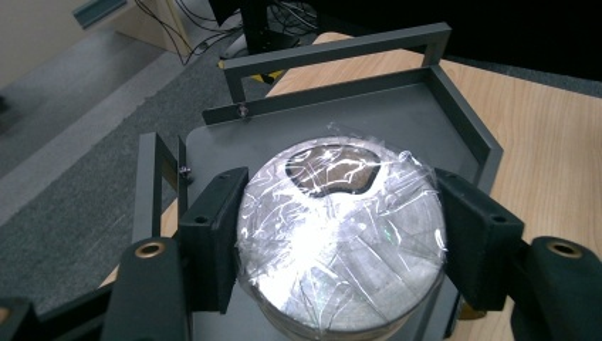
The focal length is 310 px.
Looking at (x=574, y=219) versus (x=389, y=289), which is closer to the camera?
(x=389, y=289)

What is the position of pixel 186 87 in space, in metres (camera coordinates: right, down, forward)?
(-0.597, -0.438, 1.624)

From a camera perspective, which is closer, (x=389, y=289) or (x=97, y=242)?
(x=389, y=289)

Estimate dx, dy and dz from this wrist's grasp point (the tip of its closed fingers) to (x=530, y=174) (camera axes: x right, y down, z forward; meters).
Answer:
(0.318, -0.001, 0.321)

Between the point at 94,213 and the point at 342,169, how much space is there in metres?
1.392

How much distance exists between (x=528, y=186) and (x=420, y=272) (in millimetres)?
446

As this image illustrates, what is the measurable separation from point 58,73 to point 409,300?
2.281 metres

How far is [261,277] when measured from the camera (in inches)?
3.15

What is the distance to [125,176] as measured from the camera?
4.275 feet

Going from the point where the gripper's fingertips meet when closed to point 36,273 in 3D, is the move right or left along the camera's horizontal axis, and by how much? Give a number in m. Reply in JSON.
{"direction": "left", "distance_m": 0.939}

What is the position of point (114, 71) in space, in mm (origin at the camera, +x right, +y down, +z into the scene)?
(-1057, -561, 1741)

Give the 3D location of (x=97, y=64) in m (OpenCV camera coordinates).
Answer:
(-1.190, -0.620, 1.794)

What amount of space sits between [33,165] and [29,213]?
10.40 inches

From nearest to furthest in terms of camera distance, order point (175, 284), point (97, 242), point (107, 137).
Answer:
point (175, 284) → point (97, 242) → point (107, 137)

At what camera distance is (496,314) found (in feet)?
1.042

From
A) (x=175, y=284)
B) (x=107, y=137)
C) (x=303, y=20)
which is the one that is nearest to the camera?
(x=175, y=284)

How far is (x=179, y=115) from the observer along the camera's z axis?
1.503m

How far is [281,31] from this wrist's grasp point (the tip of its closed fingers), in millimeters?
1853

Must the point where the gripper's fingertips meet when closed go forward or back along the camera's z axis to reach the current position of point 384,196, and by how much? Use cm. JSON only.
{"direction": "back", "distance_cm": 2.3}

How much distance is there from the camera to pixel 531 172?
0.435 meters

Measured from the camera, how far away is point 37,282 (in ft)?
3.478

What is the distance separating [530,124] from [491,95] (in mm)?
76

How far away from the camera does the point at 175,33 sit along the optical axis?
1.665 metres

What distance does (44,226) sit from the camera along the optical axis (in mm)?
1180

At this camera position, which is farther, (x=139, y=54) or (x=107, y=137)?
(x=139, y=54)

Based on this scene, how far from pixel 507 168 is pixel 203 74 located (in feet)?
5.173

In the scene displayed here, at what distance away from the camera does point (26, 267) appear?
108.9 centimetres
